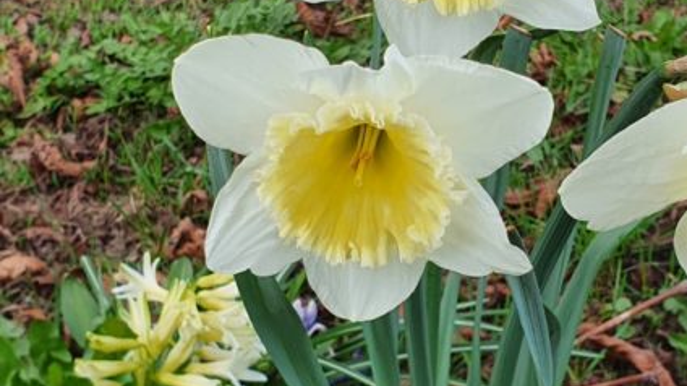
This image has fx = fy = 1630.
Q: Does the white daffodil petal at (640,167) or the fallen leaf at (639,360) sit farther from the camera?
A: the fallen leaf
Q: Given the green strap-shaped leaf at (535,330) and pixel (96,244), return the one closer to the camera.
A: the green strap-shaped leaf at (535,330)
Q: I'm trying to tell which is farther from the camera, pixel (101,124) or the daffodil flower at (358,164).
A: pixel (101,124)
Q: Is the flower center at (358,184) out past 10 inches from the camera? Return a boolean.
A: true
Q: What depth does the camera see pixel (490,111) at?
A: about 15.4 inches
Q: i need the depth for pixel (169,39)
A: about 36.0 inches
